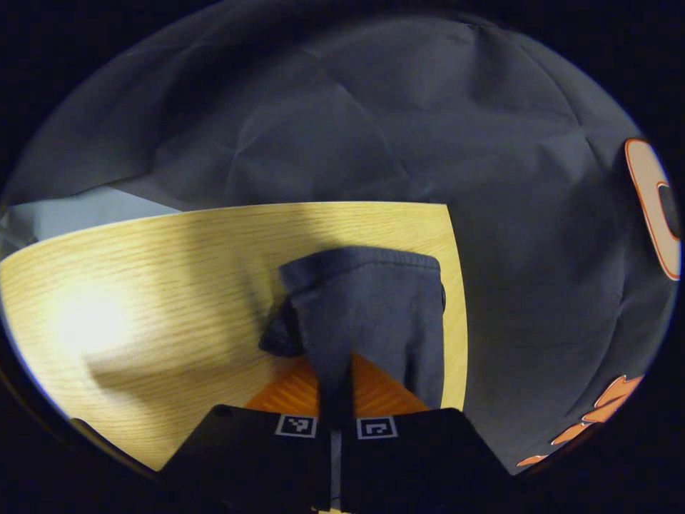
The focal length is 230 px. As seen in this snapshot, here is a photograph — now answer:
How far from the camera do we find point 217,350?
99 millimetres

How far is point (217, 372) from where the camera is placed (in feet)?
0.313

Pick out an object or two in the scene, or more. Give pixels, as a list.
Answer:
- wooden table (167, 285)
- dark jeans (370, 307)

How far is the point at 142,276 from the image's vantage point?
0.260ft

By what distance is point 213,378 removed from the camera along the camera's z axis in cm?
9.3
